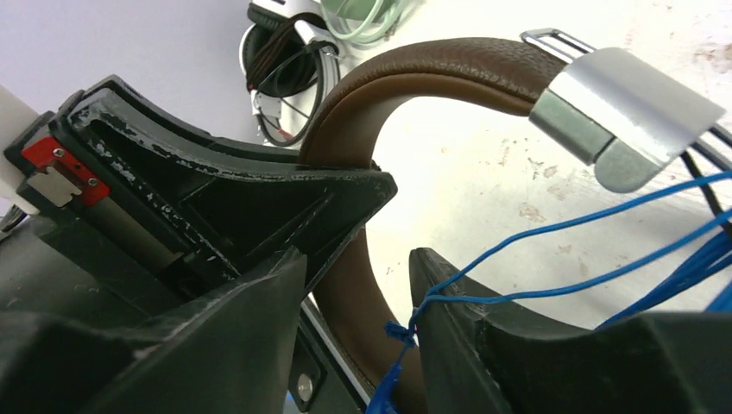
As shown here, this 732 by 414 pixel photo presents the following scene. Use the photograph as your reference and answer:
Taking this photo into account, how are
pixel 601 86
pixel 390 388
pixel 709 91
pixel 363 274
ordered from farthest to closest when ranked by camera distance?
pixel 709 91
pixel 363 274
pixel 390 388
pixel 601 86

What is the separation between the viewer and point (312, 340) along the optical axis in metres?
0.45

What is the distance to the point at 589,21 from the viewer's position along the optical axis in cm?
25.7

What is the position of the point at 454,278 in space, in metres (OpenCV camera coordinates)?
(0.025, 0.020, 0.103)

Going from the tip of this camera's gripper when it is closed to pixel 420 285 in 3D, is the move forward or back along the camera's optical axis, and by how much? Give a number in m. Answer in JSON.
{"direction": "back", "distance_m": 0.029}

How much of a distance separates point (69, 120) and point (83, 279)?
0.05 meters

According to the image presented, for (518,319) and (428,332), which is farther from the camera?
(428,332)

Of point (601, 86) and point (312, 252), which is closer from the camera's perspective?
point (601, 86)

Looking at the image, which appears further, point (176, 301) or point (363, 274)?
point (363, 274)

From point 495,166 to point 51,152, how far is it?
278 mm

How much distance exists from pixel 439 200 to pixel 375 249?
0.10m

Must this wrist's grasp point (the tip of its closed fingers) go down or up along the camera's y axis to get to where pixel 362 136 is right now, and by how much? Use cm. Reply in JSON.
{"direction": "up", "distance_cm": 4.6}

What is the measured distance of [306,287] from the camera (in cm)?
15.7

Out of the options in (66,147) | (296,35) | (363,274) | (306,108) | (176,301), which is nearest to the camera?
(66,147)

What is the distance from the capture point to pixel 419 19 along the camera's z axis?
0.38 metres

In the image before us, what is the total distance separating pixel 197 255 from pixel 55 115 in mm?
54

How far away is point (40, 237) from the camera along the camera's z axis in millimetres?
95

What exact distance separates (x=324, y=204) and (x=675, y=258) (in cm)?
20.1

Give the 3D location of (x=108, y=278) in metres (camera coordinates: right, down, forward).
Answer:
(-0.073, 0.021, 0.107)

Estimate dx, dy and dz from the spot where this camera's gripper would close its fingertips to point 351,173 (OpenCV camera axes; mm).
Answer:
(-2, -32, 11)

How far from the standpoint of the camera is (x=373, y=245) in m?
0.40

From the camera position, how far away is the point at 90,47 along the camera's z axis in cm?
48.8

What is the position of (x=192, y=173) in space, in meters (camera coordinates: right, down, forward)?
(-0.054, -0.010, 0.117)

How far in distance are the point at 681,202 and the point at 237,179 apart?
0.24 m

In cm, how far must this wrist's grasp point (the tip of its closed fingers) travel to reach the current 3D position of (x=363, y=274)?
3.5

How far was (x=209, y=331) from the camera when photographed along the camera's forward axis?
2.57 inches

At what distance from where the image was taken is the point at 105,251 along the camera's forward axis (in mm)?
104
